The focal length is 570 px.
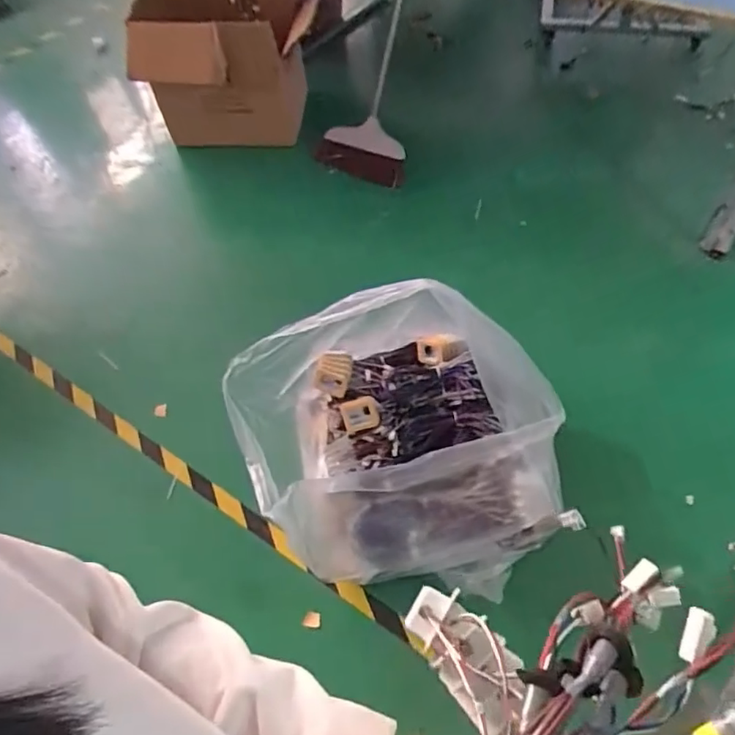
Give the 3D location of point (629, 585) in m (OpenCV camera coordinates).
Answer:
(0.192, 0.160, 0.417)

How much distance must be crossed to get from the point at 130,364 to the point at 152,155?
895mm

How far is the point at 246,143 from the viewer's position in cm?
245.1

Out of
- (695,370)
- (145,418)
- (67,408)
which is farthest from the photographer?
(145,418)

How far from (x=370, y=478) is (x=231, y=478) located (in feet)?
3.382

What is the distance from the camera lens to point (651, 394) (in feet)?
6.708

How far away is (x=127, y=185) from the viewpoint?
96.02 inches

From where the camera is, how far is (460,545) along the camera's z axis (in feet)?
4.290

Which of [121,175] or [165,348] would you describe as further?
[121,175]

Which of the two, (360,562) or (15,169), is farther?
(15,169)

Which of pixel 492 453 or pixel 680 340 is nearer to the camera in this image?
pixel 492 453

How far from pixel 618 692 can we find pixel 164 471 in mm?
1381

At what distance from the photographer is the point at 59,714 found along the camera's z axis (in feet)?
0.652

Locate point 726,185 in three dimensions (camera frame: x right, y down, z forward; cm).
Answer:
(109.7, -55.6, 173.9)

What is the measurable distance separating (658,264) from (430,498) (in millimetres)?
1235

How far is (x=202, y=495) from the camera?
4.956 ft

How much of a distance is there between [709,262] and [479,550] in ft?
4.197

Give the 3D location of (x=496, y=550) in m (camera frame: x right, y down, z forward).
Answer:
(0.298, 0.421, 1.313)

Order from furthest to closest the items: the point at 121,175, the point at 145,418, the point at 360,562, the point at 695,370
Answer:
the point at 121,175, the point at 145,418, the point at 695,370, the point at 360,562

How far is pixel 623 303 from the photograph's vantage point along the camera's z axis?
6.771 feet

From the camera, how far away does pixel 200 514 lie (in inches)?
59.00

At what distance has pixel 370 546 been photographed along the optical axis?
4.284 feet

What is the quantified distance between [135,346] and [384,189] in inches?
44.86
